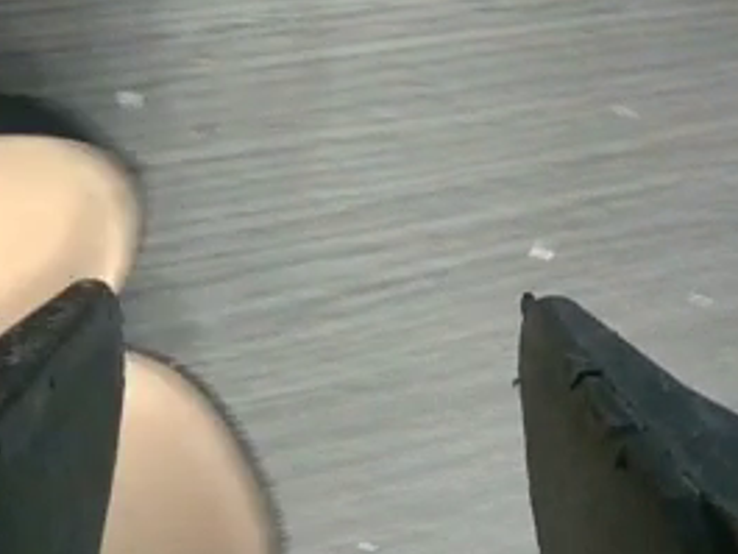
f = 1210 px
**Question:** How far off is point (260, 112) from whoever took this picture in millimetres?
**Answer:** ~205 millimeters

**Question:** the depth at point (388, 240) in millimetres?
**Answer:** ~231 millimeters

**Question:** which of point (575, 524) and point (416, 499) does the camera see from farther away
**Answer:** Point (416, 499)

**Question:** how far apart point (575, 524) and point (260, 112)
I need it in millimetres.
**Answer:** ~111 millimeters

